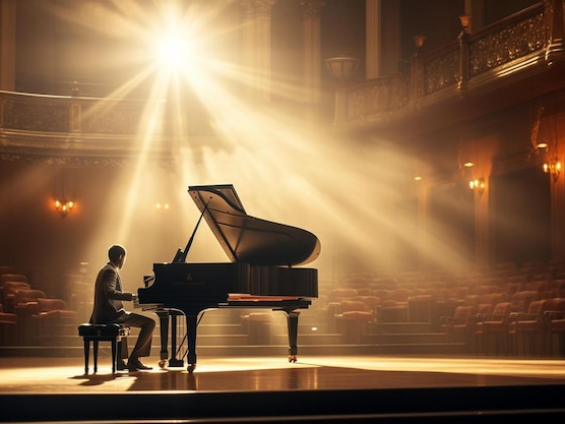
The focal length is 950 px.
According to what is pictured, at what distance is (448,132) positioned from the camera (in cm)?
1632

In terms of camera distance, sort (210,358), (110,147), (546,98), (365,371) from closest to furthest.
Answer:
1. (365,371)
2. (210,358)
3. (546,98)
4. (110,147)

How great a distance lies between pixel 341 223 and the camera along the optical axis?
18.4 m

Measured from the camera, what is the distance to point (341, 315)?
12287 millimetres

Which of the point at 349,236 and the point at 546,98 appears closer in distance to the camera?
the point at 546,98

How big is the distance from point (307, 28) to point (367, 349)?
9271 mm

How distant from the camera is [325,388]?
208 inches

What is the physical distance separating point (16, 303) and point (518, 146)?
774cm

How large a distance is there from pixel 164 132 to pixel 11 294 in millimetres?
4737

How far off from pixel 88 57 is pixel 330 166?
5306 millimetres

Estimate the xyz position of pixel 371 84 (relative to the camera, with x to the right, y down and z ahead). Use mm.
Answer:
(1514, -2163, 16246)

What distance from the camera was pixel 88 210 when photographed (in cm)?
1775

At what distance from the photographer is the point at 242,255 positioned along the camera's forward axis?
7420 mm

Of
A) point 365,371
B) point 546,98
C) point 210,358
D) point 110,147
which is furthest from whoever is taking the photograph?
point 110,147

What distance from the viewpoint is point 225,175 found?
58.0 ft

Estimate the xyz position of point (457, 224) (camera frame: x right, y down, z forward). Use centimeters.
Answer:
(305, 21, 1662)

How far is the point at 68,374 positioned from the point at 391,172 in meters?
11.4

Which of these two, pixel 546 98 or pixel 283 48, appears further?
pixel 283 48

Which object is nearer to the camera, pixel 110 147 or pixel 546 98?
pixel 546 98

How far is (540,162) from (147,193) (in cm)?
755

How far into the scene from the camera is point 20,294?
12459 mm

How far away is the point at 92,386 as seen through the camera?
18.4 ft

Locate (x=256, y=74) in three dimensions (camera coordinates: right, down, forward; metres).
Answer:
(-0.50, -2.67, 18.53)
